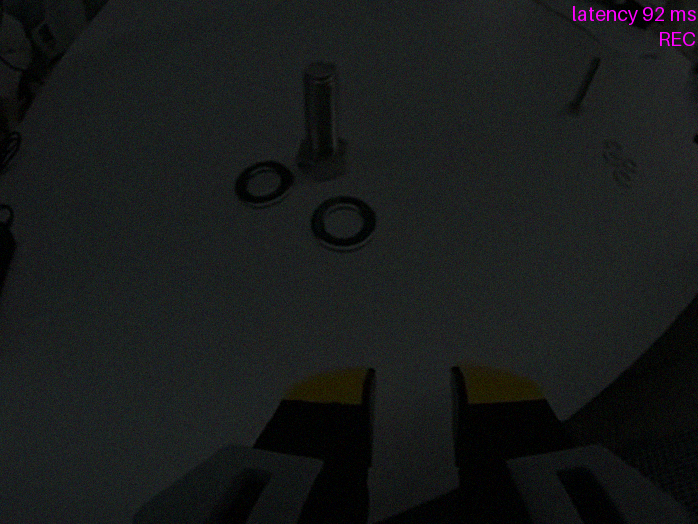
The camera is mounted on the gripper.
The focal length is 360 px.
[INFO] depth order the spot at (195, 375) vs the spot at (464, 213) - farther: spot at (464, 213)
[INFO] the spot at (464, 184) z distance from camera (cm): 21.6
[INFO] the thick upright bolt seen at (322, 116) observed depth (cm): 18.3
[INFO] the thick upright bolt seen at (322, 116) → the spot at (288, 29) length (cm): 24.6
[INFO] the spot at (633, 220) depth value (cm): 19.9
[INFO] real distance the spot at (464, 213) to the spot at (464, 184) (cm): 2.4
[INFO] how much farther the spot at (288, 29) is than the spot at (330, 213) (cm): 13.3
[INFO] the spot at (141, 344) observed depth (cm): 16.4
